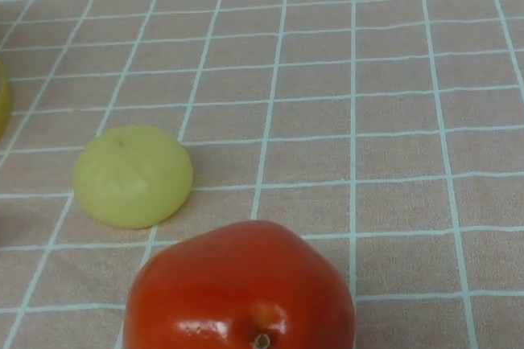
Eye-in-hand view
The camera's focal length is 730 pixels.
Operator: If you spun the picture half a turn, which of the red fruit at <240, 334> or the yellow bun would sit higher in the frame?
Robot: the red fruit
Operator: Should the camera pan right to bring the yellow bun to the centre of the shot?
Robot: no
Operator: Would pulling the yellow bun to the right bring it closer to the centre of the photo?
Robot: yes
